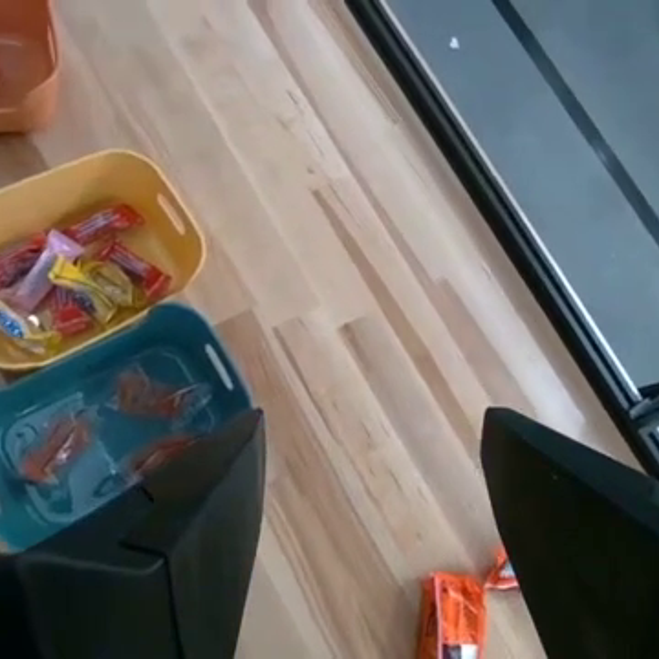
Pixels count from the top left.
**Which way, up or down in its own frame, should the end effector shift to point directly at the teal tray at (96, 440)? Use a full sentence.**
In the gripper's frame, the vertical direction toward the teal tray at (96, 440) is down.

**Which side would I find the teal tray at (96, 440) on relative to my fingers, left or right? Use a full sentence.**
To line up with the teal tray, the gripper must shift left.

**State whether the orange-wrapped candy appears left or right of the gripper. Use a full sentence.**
Horizontally, the orange-wrapped candy is offset from the gripper to the right.

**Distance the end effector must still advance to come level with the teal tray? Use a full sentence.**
Ignoring sideways offset, the teal tray is ahead of the fingertips along the gripper's axis by 24.3 cm.

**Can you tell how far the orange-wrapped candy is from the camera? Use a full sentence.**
The camera sees the orange-wrapped candy at a depth of 41.3 cm.

